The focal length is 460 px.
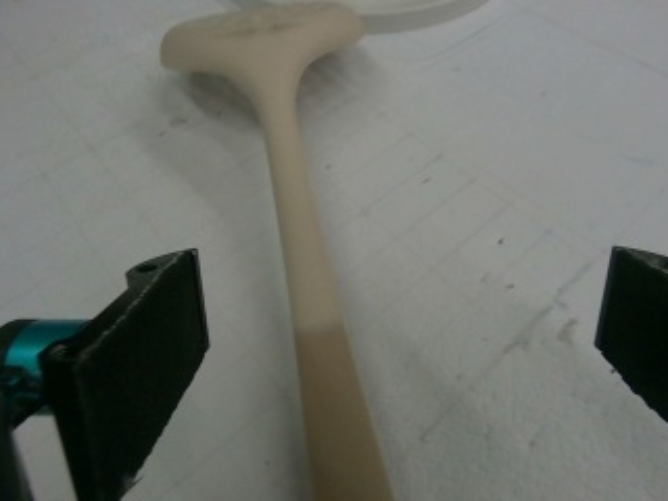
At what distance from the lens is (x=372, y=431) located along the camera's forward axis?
0.140 meters

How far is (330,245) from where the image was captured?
18.0cm

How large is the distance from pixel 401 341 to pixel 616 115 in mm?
161

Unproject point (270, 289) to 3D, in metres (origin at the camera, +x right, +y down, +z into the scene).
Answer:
(-0.024, 0.014, 0.171)

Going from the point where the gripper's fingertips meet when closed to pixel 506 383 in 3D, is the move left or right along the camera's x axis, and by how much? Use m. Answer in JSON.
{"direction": "right", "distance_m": 0.043}

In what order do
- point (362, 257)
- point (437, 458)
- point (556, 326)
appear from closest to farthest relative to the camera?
point (437, 458), point (556, 326), point (362, 257)

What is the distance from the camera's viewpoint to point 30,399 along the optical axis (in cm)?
6.4

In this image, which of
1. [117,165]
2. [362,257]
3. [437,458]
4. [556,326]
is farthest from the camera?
[117,165]

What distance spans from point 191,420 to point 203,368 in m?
0.017

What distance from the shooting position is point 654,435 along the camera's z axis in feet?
0.439

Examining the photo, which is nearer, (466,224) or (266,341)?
(266,341)

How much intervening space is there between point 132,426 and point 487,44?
0.260 m

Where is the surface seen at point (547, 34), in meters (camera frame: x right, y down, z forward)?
(0.124, -0.125, 0.255)

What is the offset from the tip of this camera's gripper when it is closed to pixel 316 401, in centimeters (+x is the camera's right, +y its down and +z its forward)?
(-1.9, 4.2, 3.2)

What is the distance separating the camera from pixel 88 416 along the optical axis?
62 mm

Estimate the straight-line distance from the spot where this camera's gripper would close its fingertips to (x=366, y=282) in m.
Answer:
0.059

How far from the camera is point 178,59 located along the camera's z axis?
0.216 metres

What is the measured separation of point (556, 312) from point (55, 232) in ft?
0.657

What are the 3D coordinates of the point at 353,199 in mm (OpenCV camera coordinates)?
(9, -22, 193)

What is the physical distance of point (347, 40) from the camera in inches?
8.77

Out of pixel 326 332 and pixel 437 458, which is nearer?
pixel 437 458

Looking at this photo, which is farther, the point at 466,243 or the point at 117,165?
the point at 117,165

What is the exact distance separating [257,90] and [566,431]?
0.171m

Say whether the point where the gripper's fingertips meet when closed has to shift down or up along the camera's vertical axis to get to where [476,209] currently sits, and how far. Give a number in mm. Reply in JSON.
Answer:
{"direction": "up", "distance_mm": 23}

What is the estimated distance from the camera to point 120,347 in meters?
0.069

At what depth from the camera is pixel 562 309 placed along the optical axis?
6.26 inches

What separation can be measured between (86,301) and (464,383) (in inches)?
5.50
